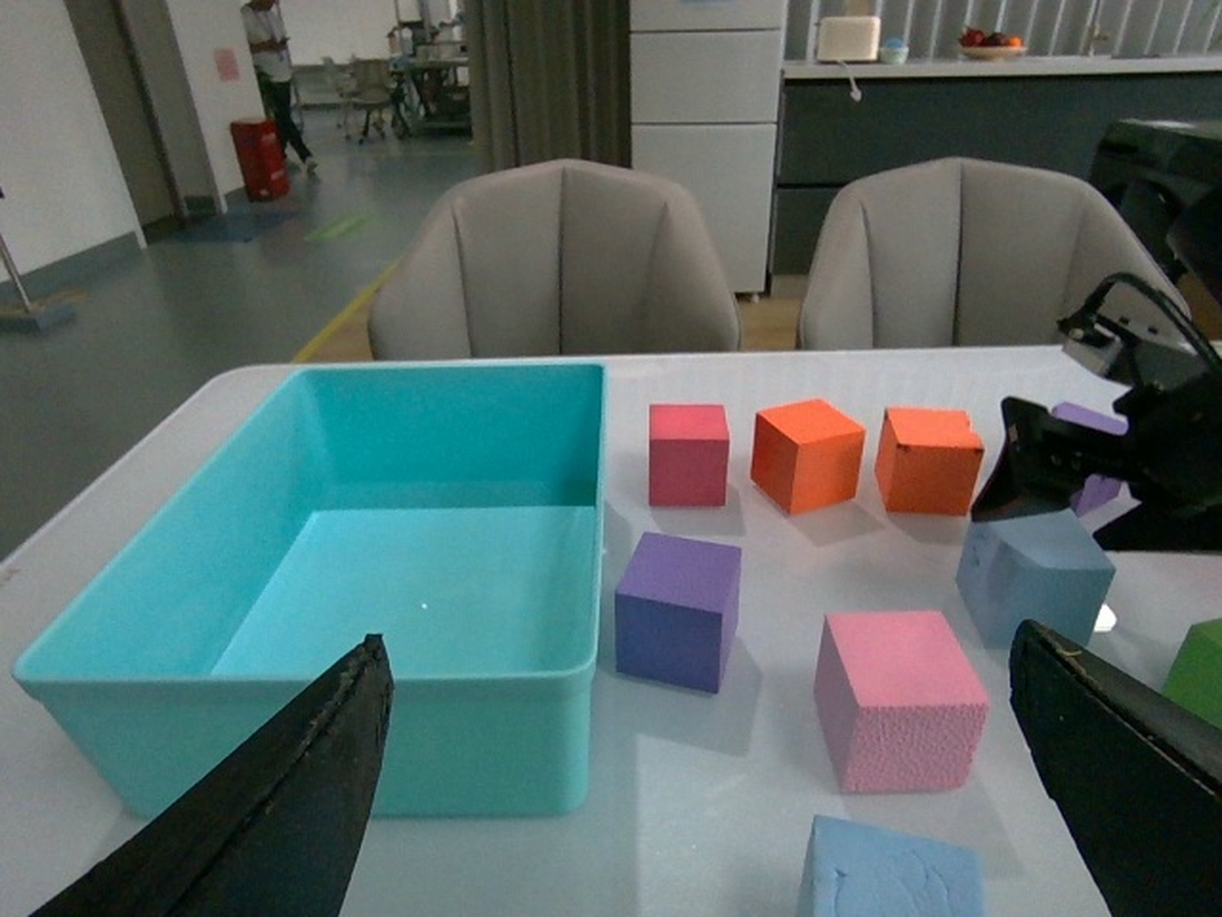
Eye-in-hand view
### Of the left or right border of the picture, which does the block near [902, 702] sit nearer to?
right

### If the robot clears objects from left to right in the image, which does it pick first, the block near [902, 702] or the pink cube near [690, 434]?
the pink cube

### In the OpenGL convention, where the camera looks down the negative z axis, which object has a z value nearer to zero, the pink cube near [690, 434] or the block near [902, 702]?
the block

